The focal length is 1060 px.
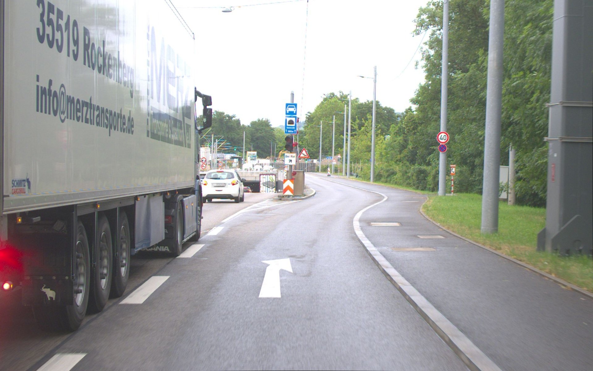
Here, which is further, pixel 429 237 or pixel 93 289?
pixel 429 237

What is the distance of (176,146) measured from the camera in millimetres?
15600

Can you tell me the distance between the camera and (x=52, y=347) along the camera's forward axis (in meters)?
8.78

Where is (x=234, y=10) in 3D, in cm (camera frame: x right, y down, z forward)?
(-296, -837, 5205)

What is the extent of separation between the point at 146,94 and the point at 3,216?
20.2ft

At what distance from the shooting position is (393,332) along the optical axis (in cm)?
977

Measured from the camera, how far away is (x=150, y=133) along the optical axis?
13.0 meters

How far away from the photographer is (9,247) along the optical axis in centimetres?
838

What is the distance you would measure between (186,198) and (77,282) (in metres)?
8.37

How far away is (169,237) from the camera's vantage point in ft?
54.7

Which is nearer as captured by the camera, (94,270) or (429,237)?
(94,270)

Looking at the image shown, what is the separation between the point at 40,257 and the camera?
835cm

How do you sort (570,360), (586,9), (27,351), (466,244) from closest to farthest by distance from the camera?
(570,360) → (27,351) → (586,9) → (466,244)

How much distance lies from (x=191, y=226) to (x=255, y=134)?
34.3 meters

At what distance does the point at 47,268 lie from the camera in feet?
27.3

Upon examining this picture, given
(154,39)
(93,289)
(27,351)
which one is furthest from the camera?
(154,39)

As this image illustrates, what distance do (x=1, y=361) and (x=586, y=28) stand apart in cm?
1136

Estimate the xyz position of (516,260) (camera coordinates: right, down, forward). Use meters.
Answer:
(3.43, 1.20, 16.36)

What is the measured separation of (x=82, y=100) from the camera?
29.2 feet

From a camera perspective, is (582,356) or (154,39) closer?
(582,356)

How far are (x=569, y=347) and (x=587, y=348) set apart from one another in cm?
14

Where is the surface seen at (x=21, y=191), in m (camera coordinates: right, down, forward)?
(-1.79, 0.07, 6.93)

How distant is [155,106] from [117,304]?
9.21 ft
